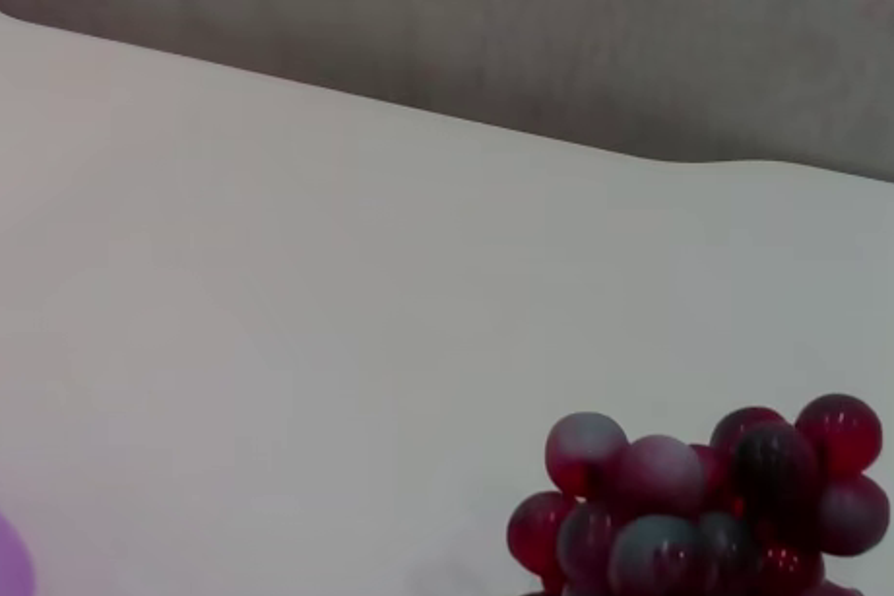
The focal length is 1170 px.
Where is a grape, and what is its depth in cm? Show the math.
Location: (842, 426)
Edge pixels: (818, 448), (873, 413)
Apparent size = sqrt((873 - 818)^2 + (448 - 413)^2) = 65 px
Real size: about 1.4 cm
Distance from the camera = focal length * real size / apparent size = 1170 * 1.4 / 65 = 25.2 cm
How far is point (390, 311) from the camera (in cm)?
38.6
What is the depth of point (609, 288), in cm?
40.5
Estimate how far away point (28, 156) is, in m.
0.45
